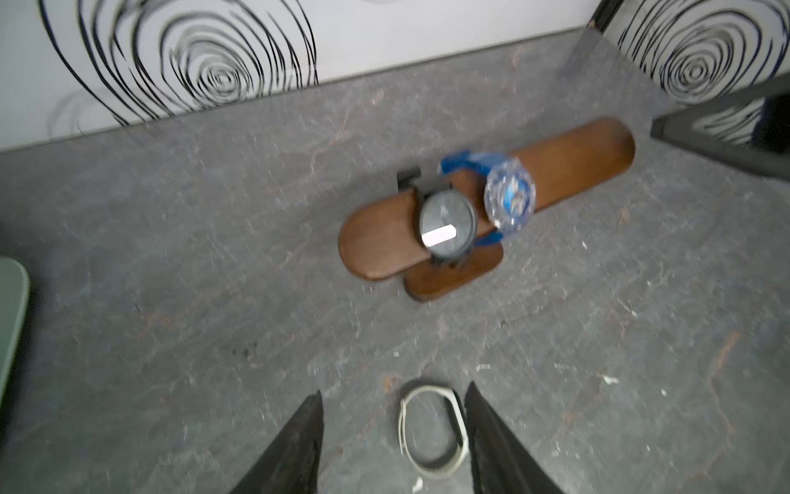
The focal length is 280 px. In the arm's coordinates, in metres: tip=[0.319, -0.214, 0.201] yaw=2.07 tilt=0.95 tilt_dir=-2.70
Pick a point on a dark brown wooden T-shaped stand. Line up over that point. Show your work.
Dark brown wooden T-shaped stand: pixel (578, 154)
Spot straight below the gripper: (377, 403)
Error right in the picture ≈ 0.144 m
Error up in the picture ≈ 0.155 m
Picture right, in the arm's axes = (cos(yaw), sin(yaw)) = (cos(2.07), sin(2.07)) = (-0.479, 0.878)
Picture up, in the arm's axes = (-sin(yaw), cos(yaw)) = (-0.878, -0.479)
Move = error right × picture right + error up × picture up = 0.144 × (-0.479, 0.878) + 0.155 × (-0.878, -0.479) = (-0.205, 0.052) m
New position = tip + move = (0.319, -0.214) + (-0.205, 0.052) = (0.114, -0.162) m
Distance to move = √((-0.205)² + 0.052²) = 0.211 m
Lined up to begin with (within 0.02 m)? 0.211 ≥ 0.02, so no
